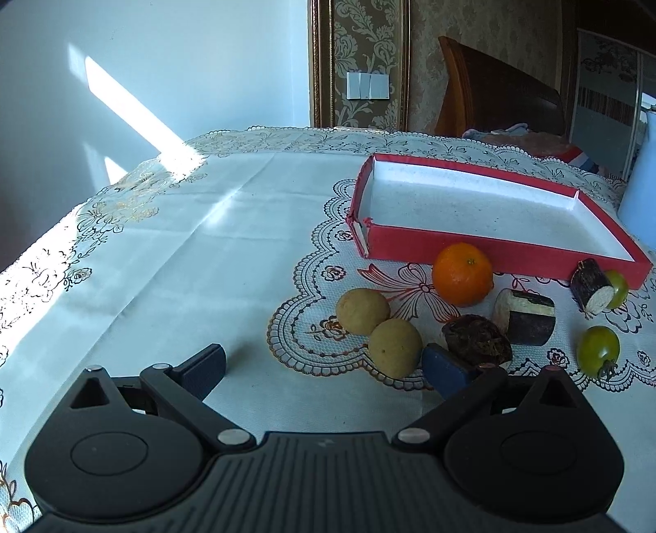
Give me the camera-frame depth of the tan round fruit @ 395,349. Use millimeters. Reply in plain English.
The camera sees the tan round fruit @ 395,349 at a depth of 146 mm.
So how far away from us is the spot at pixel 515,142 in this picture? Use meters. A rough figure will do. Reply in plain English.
The distance from the camera to the spot at pixel 515,142 is 1.04 m.
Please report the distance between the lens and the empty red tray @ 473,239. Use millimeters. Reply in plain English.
Seen from the camera, the empty red tray @ 473,239 lies at a depth of 203 mm.
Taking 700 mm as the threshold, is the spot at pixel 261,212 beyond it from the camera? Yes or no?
No
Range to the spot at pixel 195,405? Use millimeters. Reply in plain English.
The depth of the spot at pixel 195,405 is 72 mm.
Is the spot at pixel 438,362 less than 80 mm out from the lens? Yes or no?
No
